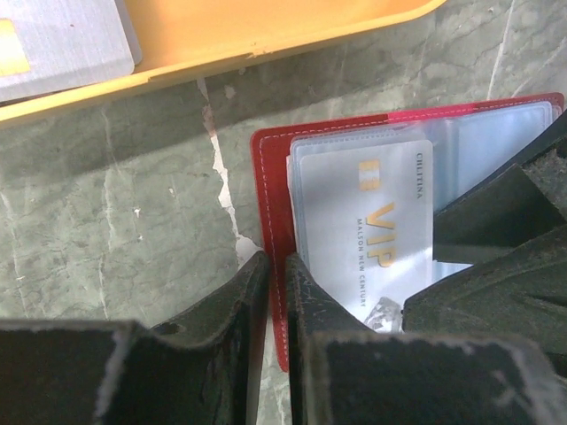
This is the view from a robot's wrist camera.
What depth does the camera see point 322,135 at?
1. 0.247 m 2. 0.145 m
2. 0.145 m

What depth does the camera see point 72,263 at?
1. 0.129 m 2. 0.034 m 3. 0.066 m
1. 0.129 m

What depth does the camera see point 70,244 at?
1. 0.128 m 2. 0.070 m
1. 0.128 m

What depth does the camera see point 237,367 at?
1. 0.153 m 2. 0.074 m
2. 0.074 m

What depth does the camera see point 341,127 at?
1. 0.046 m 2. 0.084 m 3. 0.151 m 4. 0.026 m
3. 0.151 m

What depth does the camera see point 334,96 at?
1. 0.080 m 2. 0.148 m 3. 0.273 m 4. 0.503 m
2. 0.148 m

